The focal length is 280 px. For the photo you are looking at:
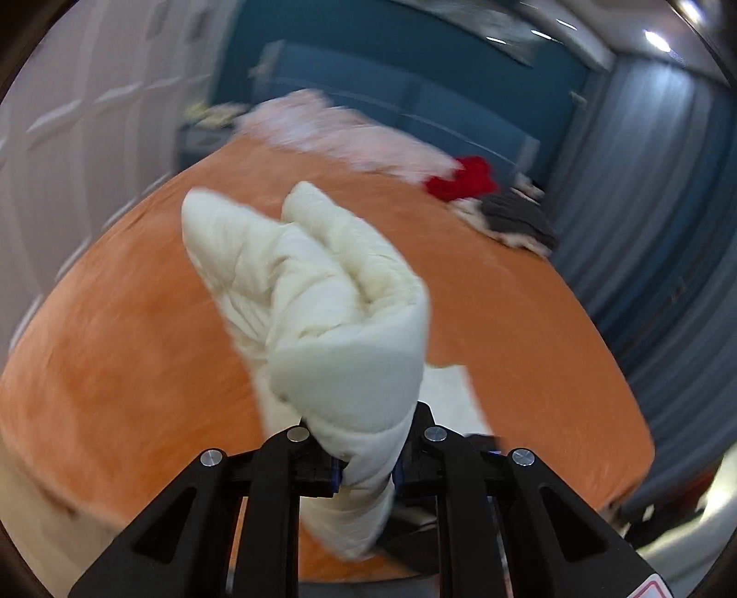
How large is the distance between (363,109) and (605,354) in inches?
70.74

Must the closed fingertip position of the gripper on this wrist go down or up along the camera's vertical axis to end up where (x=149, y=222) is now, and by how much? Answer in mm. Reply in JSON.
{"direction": "up", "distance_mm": 242}

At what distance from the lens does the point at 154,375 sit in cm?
30.9

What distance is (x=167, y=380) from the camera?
0.313m

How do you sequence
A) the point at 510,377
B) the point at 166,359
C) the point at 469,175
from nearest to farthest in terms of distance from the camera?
the point at 166,359
the point at 510,377
the point at 469,175

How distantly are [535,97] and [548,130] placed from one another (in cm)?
28.8

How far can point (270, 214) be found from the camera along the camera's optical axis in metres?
0.697

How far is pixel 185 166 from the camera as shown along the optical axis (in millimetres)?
1437

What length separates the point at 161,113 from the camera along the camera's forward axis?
98.5 centimetres

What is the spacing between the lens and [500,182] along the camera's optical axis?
1760 mm

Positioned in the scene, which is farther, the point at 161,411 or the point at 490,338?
the point at 490,338

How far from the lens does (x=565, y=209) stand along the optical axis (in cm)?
165.9

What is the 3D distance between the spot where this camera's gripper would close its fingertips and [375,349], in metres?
0.063

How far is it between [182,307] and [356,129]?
128.9 centimetres

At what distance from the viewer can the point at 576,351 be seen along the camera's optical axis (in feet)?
2.490

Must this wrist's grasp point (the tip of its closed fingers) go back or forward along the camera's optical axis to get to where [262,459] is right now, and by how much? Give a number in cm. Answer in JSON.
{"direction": "back", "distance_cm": 6.0}

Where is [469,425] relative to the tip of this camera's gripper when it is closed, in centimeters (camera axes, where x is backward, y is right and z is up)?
(-27.8, 15.6, -15.0)

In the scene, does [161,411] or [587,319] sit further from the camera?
[587,319]

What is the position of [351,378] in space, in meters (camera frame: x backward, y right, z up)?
(-0.074, -0.005, -0.018)

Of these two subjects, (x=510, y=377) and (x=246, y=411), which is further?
(x=510, y=377)

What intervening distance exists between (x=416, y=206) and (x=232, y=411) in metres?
1.030

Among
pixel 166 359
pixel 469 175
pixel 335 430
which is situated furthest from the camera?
pixel 469 175

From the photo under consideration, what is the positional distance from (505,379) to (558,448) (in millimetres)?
200

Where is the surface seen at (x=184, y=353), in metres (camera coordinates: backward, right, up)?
(-0.355, -0.275, -0.066)

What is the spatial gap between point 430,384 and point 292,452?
40.4 centimetres

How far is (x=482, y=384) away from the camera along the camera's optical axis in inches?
20.36

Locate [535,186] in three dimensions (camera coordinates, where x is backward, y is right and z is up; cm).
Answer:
(-188.2, 133.6, 99.3)
